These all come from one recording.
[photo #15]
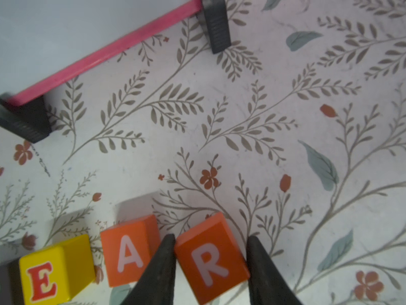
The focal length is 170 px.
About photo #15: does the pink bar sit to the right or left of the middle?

left

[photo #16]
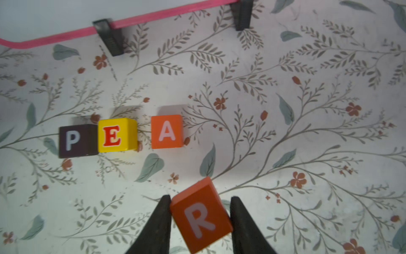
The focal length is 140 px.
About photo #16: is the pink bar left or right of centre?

left

